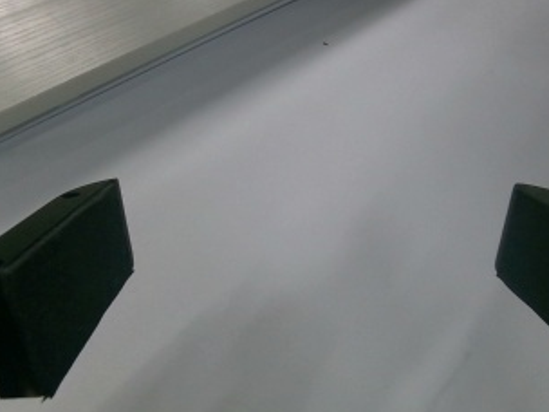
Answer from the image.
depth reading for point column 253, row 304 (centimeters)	13.8
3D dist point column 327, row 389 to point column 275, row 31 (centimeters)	19.5
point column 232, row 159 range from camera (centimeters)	17.5
